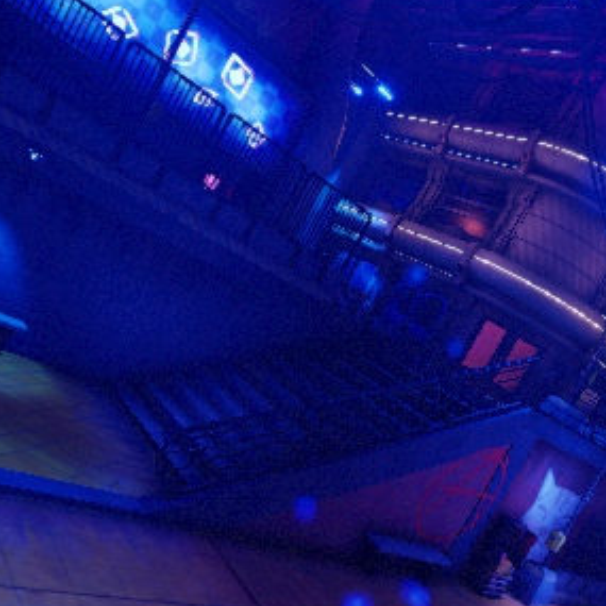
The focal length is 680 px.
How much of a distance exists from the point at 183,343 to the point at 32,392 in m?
4.43

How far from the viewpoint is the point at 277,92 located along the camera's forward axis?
24061 millimetres

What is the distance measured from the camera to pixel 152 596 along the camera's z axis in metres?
8.81

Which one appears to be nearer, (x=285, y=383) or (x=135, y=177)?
(x=135, y=177)

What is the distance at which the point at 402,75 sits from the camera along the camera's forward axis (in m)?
33.3

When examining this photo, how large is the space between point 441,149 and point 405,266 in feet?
16.5

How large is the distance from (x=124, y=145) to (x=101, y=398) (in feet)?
18.0

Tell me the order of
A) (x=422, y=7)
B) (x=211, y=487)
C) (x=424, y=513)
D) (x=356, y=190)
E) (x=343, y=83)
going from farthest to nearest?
(x=356, y=190) → (x=422, y=7) → (x=343, y=83) → (x=424, y=513) → (x=211, y=487)

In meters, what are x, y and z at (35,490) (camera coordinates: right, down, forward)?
(-3.76, 2.75, 9.97)

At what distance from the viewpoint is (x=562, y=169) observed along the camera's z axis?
24596 millimetres

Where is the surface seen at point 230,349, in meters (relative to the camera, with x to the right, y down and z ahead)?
(-1.80, 1.37, 18.42)

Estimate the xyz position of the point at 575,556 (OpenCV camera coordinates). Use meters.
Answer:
(8.04, 7.46, 18.28)

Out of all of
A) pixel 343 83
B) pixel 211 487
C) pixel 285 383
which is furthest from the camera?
pixel 343 83

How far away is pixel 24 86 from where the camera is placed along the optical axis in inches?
578

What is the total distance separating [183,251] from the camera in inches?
672

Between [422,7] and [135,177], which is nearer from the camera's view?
[135,177]

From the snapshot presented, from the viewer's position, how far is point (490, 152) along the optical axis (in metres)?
27.4

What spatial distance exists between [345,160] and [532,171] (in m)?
10.0

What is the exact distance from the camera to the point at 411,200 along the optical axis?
31536mm

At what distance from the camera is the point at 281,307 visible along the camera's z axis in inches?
740

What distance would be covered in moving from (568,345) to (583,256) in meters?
3.35

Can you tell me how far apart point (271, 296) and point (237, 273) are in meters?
1.23

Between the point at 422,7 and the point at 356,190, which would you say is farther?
the point at 356,190
